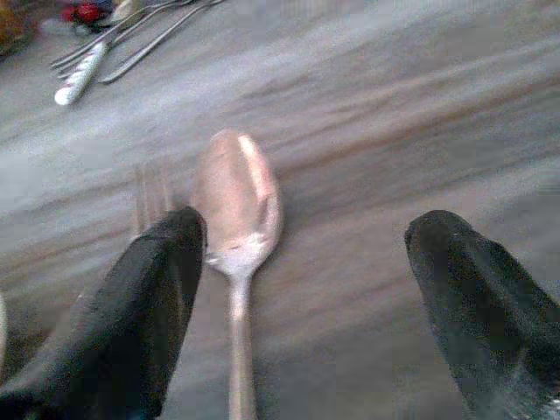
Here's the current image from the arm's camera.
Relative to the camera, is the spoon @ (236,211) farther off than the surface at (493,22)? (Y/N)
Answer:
N
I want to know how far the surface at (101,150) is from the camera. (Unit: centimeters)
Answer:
approx. 21.6 cm
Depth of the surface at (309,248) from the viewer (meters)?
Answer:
approx. 0.139 m
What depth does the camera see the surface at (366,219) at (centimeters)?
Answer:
approx. 14.1 cm
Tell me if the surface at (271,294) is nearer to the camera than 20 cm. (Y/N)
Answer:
Y
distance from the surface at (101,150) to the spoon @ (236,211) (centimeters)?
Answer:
approx. 11.6 cm
